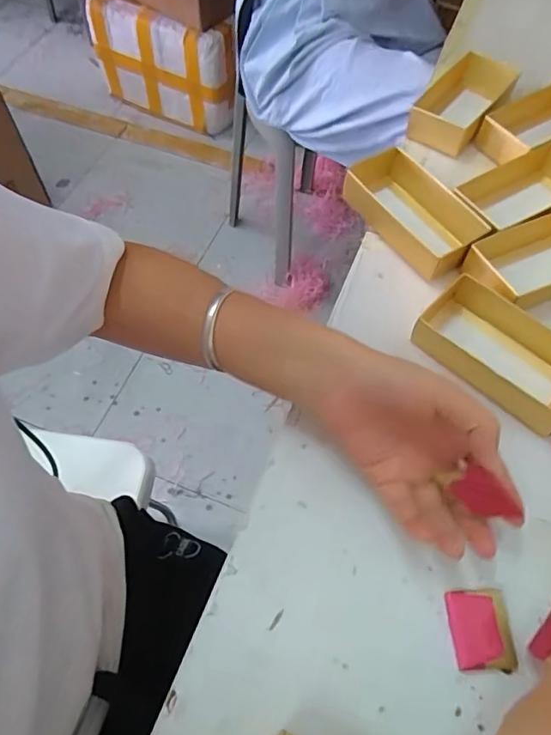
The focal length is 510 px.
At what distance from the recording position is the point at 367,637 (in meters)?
0.291

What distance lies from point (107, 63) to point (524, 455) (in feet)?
5.685

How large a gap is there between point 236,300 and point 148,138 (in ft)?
4.811

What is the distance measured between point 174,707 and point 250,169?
1512 mm

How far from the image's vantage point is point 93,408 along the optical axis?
115.4cm

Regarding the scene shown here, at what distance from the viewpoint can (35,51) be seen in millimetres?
1845

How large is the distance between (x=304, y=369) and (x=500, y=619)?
0.180 m

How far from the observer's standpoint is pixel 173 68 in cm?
147.5

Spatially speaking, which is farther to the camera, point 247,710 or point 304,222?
point 304,222

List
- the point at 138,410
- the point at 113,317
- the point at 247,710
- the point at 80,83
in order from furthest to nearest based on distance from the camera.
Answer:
the point at 80,83, the point at 138,410, the point at 113,317, the point at 247,710

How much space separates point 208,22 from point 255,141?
33.6 cm

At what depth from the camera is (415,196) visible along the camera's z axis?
462 millimetres

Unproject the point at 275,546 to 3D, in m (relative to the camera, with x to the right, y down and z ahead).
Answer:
(0.000, 0.110, 0.314)

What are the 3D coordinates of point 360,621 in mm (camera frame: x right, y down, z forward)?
(49, 146, 295)

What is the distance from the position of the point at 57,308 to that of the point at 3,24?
223.2 cm

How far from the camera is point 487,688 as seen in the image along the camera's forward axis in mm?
279

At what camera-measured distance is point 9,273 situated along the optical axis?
267 millimetres

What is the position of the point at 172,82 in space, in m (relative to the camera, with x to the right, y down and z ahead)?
(-0.305, -0.836, 1.515)

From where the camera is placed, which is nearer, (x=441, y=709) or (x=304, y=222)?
(x=441, y=709)

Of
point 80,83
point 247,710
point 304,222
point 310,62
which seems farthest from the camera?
point 80,83

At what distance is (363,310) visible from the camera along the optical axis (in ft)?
1.370

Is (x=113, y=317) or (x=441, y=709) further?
(x=113, y=317)

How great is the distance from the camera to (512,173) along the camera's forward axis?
45.7 centimetres
